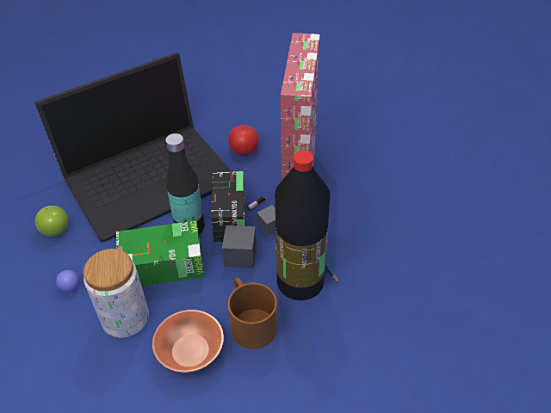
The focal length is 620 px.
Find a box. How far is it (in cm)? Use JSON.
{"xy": [164, 252], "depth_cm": 111.6}
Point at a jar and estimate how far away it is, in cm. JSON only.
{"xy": [116, 292], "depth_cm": 97.7}
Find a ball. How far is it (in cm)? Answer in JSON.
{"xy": [67, 280], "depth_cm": 111.5}
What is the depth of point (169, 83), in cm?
134.2
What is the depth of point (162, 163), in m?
1.358
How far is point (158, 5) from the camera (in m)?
1.854
